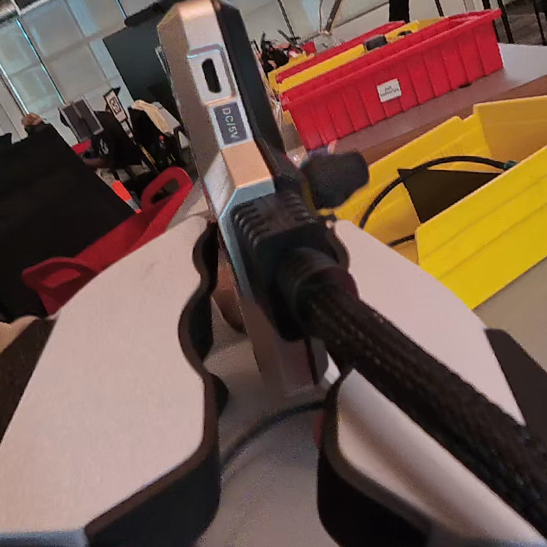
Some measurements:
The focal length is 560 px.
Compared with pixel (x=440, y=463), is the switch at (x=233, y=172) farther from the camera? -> yes
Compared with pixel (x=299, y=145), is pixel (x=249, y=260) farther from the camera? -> no
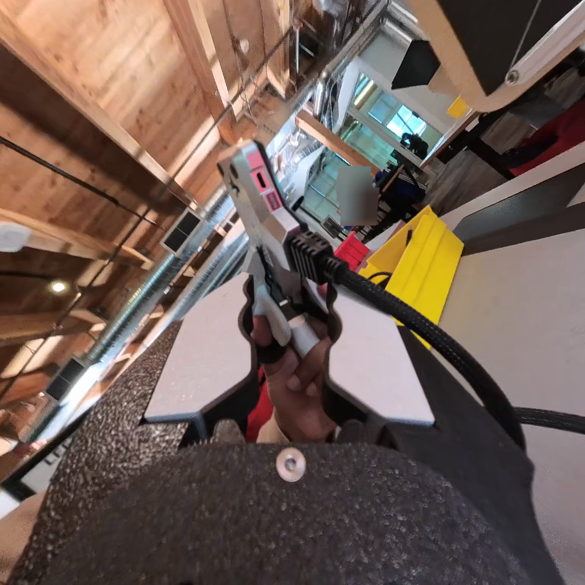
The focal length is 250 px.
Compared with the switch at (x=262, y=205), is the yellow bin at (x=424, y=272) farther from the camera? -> yes
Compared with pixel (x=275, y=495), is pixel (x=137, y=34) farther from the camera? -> yes
